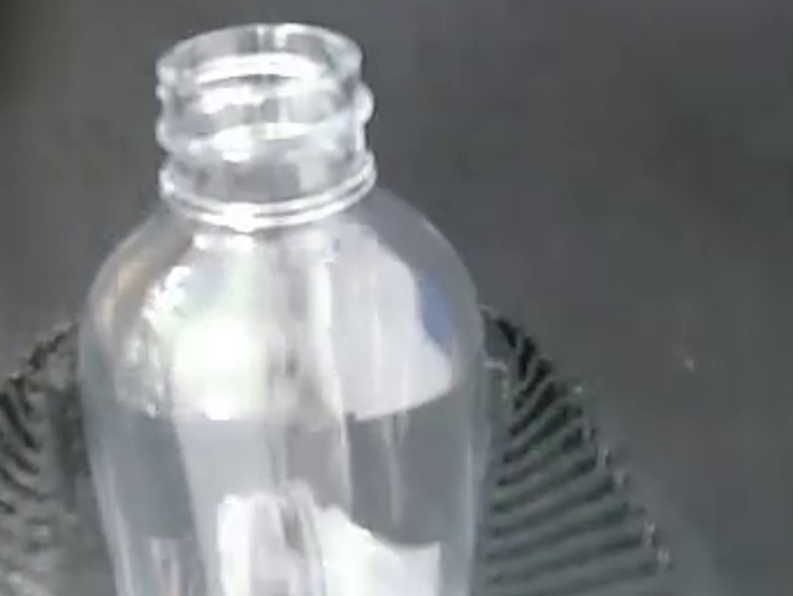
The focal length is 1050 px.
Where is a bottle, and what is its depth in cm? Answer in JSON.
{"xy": [281, 353], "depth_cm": 10.2}
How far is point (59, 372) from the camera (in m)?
0.11
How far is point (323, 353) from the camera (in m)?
0.10
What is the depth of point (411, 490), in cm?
10.6
